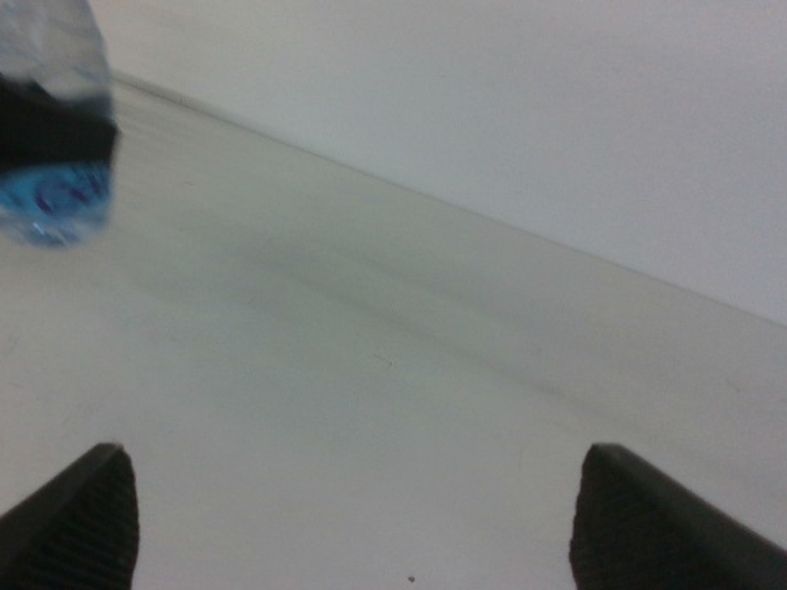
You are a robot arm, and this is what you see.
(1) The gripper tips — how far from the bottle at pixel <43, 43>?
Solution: Around 31.0 centimeters, I'd say.
